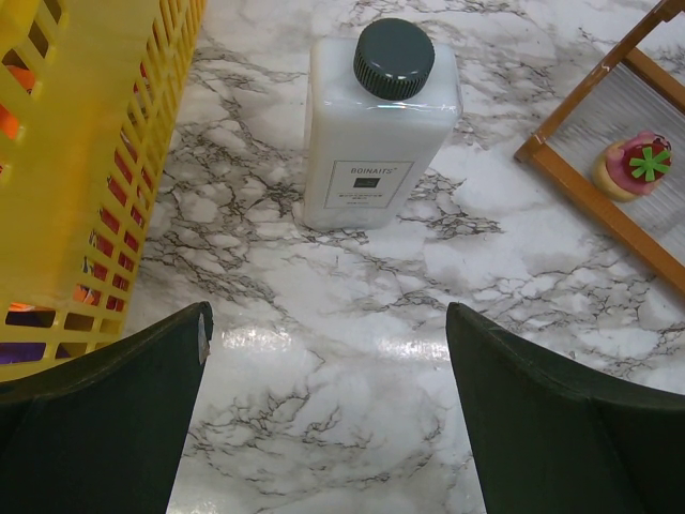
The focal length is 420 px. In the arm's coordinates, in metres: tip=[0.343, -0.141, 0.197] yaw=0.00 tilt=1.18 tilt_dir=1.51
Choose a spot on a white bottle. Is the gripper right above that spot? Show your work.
White bottle: at (380, 129)
Where the gripper would land: (300, 357)
Gap right in the image ≈ 0.029 m
Gap up in the image ≈ 0.099 m
Image right, in the arm's axes = (cos(yaw), sin(yaw)) = (cos(0.00), sin(0.00)) = (1.000, 0.000)
Image up, in the arm's axes = (-sin(yaw), cos(yaw)) = (0.000, 1.000)
Move = gap right × image right + gap up × image up = 0.029 × (1.000, 0.000) + 0.099 × (0.000, 1.000) = (0.029, 0.099) m
Goal = tip + move = (0.343, -0.141) + (0.029, 0.099) = (0.372, -0.042) m
Length of the move = √(0.029² + 0.099²) = 0.103 m
Lined up (within 0.02 m)? 0.103 ≥ 0.02, so no
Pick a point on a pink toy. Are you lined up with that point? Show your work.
Pink toy: at (634, 166)
Where the gripper would land: (300, 357)
Gap right in the image ≈ 0.260 m
Gap up in the image ≈ 0.147 m
Image right, in the arm's axes = (cos(yaw), sin(yaw)) = (cos(0.00), sin(0.00)) = (1.000, 0.000)
Image up, in the arm's axes = (-sin(yaw), cos(yaw)) = (0.000, 1.000)
Move = gap right × image right + gap up × image up = 0.260 × (1.000, 0.000) + 0.147 × (0.000, 1.000) = (0.260, 0.147) m
Goal = tip + move = (0.343, -0.141) + (0.260, 0.147) = (0.603, 0.006) m
Length of the move = √(0.260² + 0.147²) = 0.299 m
Lined up (within 0.02 m)? 0.299 ≥ 0.02, so no
